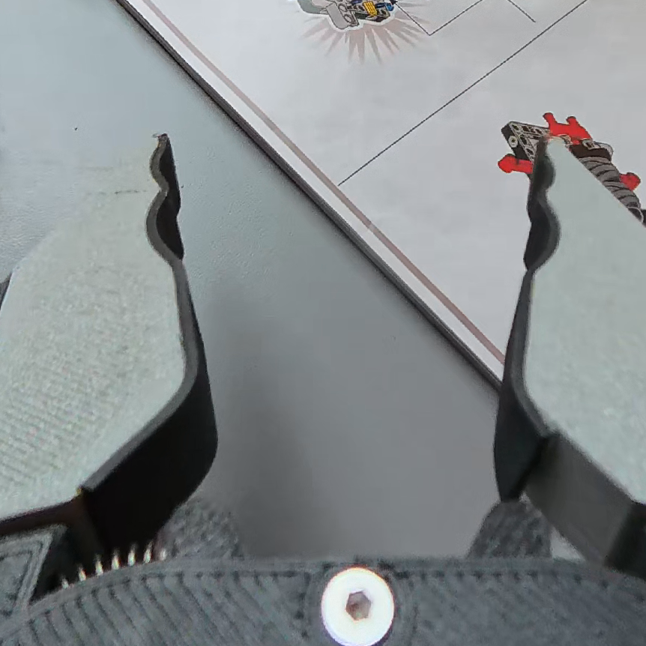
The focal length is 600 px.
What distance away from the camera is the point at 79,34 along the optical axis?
19.9cm

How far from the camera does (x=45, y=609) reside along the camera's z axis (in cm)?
5.7

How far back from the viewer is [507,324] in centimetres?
17.3

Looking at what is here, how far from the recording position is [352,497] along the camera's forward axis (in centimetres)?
16.2

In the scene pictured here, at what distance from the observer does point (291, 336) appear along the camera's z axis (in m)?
0.17

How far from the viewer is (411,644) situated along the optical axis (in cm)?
5.4

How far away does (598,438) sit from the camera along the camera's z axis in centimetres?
7.1

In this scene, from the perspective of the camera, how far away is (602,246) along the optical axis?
94 millimetres

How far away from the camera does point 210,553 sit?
64 millimetres
